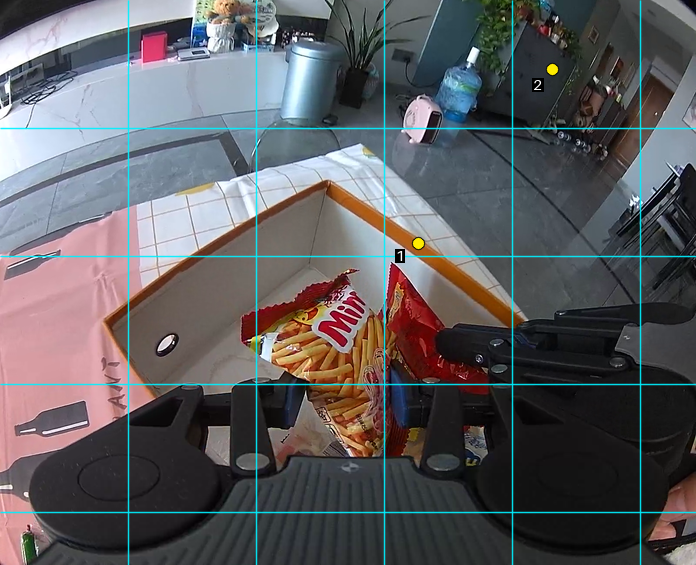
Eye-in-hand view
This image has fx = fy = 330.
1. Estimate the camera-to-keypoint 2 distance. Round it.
Around 1.91 m.
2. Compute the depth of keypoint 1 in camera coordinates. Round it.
Around 0.25 m.
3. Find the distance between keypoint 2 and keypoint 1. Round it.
Around 3.05 m.
